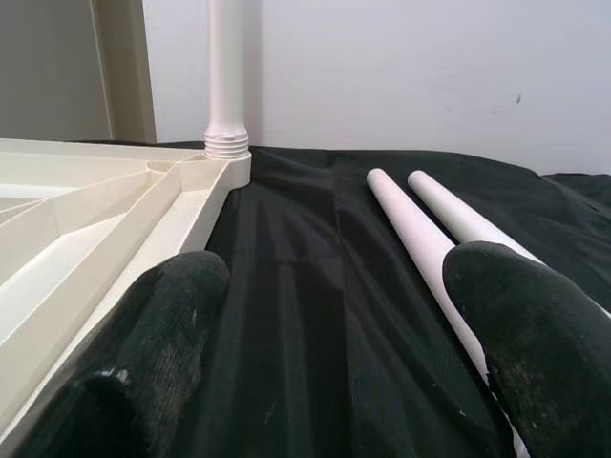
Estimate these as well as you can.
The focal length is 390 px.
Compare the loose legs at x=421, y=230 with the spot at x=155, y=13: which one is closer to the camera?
Between the spot at x=155, y=13 and the loose legs at x=421, y=230, the nearer to the camera turns out to be the loose legs at x=421, y=230.
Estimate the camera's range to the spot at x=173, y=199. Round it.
The range from the camera to the spot at x=173, y=199 is 0.38 meters.
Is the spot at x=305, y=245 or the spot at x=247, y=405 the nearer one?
Between the spot at x=305, y=245 and the spot at x=247, y=405, the lens is nearest to the spot at x=247, y=405.
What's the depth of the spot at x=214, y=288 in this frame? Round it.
Seen from the camera, the spot at x=214, y=288 lies at a depth of 0.09 meters.
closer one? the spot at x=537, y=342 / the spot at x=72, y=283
Comparing how far the spot at x=537, y=342 and the spot at x=72, y=283 are from the camera, the nearer is the spot at x=537, y=342.
